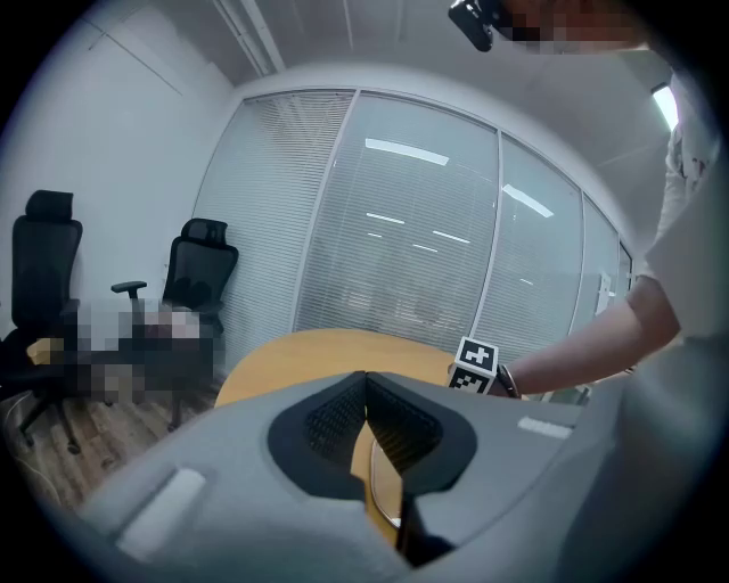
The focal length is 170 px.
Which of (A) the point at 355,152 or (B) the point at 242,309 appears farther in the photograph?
(B) the point at 242,309

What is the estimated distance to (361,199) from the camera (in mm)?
964

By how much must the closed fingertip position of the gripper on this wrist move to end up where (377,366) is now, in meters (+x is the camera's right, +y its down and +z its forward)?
(0.036, 0.221, 0.463)

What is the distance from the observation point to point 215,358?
109.5 cm

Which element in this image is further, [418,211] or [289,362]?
[418,211]

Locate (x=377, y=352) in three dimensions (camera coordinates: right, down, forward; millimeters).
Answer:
(52, 268, 689)

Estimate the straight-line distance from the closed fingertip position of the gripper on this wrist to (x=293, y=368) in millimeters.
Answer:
421

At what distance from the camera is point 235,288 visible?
1044 mm

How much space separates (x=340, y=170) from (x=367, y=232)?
45.7cm

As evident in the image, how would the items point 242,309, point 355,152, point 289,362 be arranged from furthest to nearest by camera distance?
point 242,309
point 355,152
point 289,362

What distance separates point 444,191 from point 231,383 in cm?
130.5

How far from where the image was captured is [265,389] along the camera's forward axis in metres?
0.319

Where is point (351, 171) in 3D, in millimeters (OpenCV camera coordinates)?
(-87, -737, 951)

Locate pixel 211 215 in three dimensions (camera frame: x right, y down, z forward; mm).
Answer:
(-1195, -566, 1004)

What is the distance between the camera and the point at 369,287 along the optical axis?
3.281 feet

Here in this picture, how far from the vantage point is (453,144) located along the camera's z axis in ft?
2.945

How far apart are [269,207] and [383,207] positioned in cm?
74.4

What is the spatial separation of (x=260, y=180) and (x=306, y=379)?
1.288 metres

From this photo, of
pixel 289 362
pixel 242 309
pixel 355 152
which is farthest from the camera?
pixel 242 309

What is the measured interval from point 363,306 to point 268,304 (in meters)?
0.634

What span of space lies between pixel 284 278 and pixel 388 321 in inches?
27.77

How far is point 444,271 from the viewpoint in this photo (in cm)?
97.1

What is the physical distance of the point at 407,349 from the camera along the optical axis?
0.805 m

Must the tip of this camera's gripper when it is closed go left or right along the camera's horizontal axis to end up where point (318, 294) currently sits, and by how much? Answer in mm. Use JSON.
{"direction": "left", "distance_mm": 293}

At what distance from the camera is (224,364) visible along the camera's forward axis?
109.8 centimetres

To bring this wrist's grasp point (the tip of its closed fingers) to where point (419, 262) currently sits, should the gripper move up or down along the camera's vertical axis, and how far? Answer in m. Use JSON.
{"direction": "up", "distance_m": 0.207}
